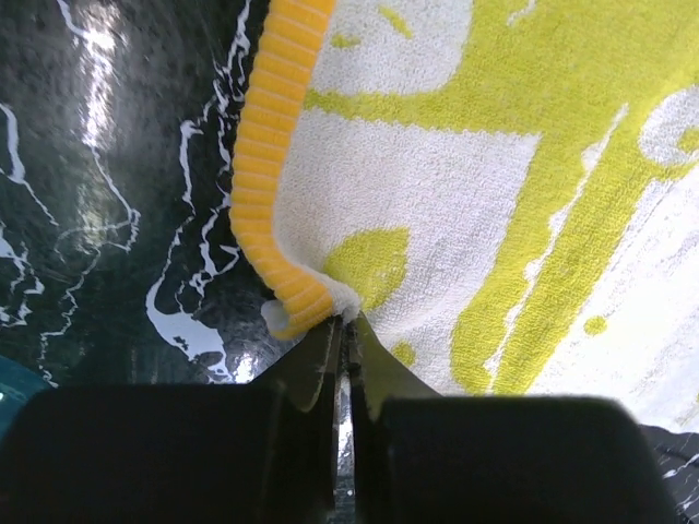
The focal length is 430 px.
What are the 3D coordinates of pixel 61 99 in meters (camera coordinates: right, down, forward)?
(-0.068, -0.039, 0.099)

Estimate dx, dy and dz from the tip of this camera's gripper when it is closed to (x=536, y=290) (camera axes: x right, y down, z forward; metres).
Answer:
(0.077, -0.009, 0.022)

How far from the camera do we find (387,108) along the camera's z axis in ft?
0.405

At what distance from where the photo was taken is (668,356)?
203 mm

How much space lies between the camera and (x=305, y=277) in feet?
0.441

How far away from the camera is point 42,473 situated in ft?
0.098

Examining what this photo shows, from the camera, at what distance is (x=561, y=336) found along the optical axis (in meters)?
0.185

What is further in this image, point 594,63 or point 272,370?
point 594,63

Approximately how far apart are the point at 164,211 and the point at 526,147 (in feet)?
0.377

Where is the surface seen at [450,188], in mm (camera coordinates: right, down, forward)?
(33, -26, 141)

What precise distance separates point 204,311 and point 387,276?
0.063 meters

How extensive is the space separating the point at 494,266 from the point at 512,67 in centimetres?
7.0

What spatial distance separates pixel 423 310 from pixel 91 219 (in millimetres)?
113

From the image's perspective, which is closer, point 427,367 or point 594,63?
point 594,63

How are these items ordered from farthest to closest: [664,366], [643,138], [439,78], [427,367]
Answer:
[664,366] → [427,367] → [643,138] → [439,78]

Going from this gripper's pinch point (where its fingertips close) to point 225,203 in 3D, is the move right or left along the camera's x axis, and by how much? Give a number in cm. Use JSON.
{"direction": "left", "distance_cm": 3.4}

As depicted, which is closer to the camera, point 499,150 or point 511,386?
point 499,150

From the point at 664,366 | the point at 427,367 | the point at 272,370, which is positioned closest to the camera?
the point at 272,370

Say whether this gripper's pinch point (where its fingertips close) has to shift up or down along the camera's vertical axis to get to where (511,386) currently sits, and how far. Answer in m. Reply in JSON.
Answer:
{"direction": "down", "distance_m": 0.035}

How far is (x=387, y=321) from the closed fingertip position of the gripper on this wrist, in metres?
0.018

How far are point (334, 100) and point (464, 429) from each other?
4.13 inches

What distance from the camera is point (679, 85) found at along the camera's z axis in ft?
0.441

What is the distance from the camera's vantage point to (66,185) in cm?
10.8

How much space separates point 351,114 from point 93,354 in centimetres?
11.1

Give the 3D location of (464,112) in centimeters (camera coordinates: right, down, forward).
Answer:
(3.4, -4.7, 12.9)

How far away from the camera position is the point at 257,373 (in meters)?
0.157

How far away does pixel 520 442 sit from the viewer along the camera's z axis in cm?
3.2
